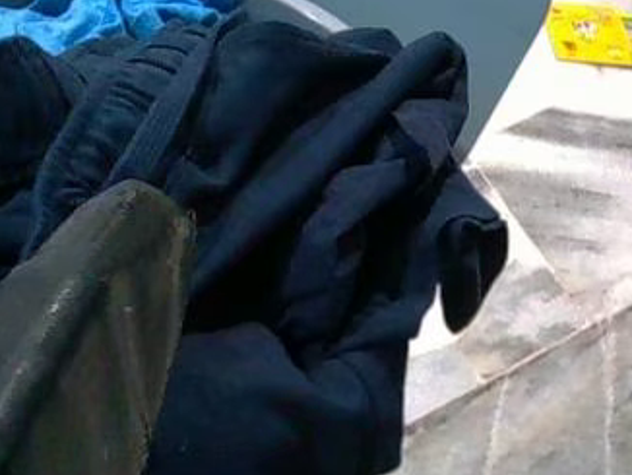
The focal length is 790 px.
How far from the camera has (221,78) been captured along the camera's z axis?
0.301 metres

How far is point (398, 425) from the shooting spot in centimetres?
31.5

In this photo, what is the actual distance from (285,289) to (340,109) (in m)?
0.079

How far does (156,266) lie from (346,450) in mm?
218

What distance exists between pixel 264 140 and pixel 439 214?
0.076 meters

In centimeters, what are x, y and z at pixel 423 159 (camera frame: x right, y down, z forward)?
(4.3, -3.0, 30.7)

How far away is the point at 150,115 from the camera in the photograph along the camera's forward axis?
28.5 cm

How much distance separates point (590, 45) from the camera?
4.386 feet

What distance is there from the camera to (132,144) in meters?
0.276

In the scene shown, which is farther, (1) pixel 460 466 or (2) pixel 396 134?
(1) pixel 460 466

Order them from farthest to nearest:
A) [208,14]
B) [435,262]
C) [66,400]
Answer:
[208,14], [435,262], [66,400]

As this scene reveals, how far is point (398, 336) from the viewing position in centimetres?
30.5

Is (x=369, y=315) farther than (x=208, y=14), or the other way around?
(x=208, y=14)

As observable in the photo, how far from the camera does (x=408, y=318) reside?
30.7 cm

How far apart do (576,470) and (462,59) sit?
26.37 inches

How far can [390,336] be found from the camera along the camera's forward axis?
305mm

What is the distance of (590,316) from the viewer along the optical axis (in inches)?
39.60

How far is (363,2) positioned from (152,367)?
408 millimetres

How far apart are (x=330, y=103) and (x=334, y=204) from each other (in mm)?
50

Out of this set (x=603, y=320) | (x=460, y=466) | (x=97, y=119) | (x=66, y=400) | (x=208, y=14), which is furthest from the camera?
(x=603, y=320)

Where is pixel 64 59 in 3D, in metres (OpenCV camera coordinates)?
(-0.099, -0.071, 0.316)

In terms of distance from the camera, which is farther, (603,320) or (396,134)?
(603,320)

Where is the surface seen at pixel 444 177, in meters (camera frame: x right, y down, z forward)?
(0.055, -0.025, 0.325)
